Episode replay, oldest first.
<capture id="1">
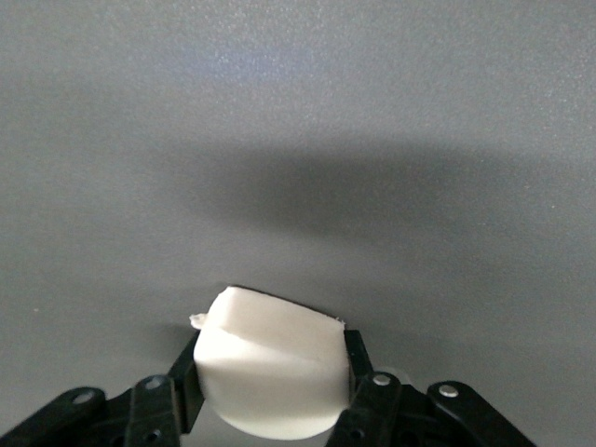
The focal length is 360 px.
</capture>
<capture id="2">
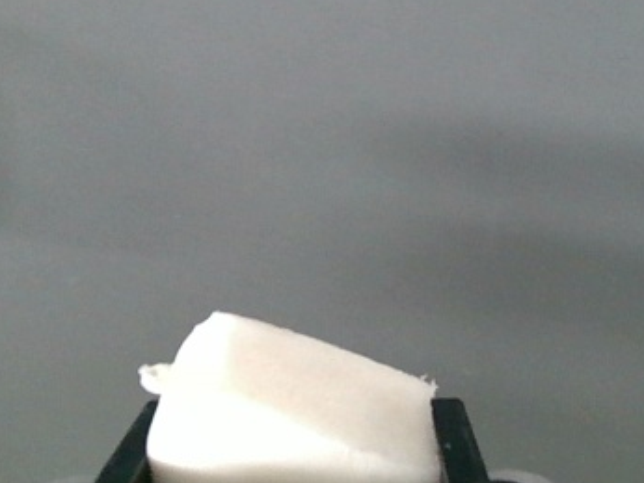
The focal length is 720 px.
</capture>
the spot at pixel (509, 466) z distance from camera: 0.582 meters
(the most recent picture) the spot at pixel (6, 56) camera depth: 0.483 meters
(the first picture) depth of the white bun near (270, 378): 0.125 meters
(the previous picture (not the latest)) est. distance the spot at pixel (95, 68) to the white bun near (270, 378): 0.124 meters
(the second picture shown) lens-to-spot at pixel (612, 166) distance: 0.469 meters
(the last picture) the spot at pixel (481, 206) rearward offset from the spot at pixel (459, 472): 0.363 meters
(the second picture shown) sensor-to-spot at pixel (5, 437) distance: 0.625 meters
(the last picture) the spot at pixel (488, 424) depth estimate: 0.567 meters
